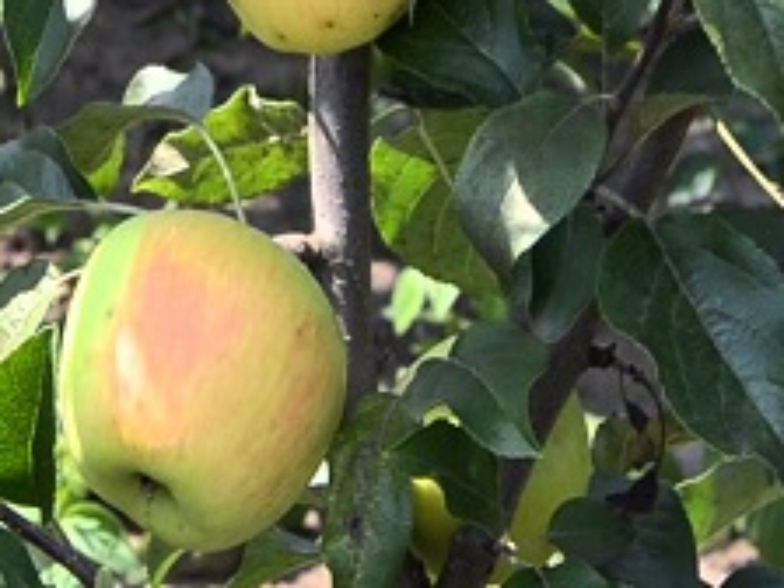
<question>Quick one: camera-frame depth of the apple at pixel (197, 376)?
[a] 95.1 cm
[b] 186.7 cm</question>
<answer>a</answer>
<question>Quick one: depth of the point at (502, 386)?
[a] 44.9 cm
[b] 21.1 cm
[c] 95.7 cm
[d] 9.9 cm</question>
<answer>c</answer>
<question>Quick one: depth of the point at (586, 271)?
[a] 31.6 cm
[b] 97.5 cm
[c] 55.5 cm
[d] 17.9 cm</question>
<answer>b</answer>
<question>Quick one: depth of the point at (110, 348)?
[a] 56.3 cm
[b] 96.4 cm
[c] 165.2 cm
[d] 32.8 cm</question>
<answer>b</answer>
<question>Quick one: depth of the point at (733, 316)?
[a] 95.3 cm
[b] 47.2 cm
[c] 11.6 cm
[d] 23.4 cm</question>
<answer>a</answer>
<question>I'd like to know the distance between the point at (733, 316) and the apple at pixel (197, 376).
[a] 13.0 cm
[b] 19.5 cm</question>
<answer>a</answer>
